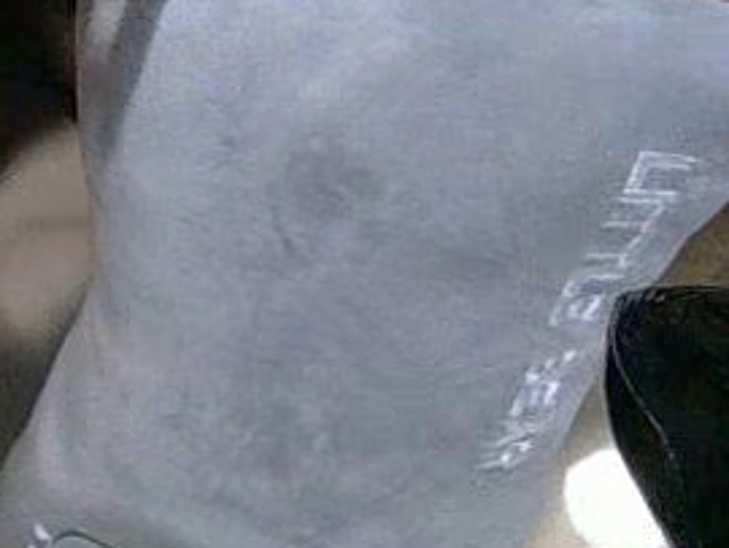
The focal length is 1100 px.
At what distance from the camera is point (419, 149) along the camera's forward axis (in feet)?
1.174

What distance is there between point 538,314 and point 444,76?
0.095 meters

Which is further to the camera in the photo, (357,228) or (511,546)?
(511,546)

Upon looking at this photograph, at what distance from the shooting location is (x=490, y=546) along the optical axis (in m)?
0.486

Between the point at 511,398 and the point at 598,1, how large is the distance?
0.146m

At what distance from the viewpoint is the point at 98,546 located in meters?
0.508

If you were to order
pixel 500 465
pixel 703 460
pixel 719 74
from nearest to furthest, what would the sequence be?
pixel 703 460
pixel 719 74
pixel 500 465

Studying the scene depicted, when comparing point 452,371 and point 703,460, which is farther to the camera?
point 452,371

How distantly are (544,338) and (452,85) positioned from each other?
0.104 metres

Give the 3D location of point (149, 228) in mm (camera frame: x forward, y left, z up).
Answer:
(398, 79, 17)

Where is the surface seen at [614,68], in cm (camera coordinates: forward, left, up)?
(35.8, -7.6, 6.4)

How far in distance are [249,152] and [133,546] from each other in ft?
0.733

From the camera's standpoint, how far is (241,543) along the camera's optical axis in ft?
1.555

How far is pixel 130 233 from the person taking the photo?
407 millimetres

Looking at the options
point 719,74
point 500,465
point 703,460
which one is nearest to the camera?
point 703,460

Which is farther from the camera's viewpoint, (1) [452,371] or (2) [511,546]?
(2) [511,546]

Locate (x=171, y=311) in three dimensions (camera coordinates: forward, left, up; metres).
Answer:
(0.414, 0.074, -0.015)

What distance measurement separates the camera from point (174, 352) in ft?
1.391

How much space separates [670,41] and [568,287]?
0.087 meters

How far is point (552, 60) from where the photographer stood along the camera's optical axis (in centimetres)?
35.5

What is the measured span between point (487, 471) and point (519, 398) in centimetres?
4.1

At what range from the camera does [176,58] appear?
1.195ft

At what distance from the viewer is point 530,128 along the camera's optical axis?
35.8cm
